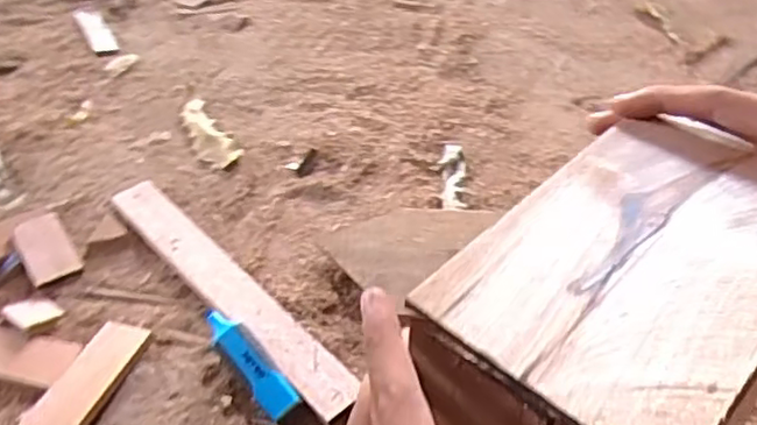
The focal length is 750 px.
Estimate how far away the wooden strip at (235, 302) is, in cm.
58.6
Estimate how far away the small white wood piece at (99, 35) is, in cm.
98.8
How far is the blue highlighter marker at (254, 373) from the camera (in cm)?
52.7
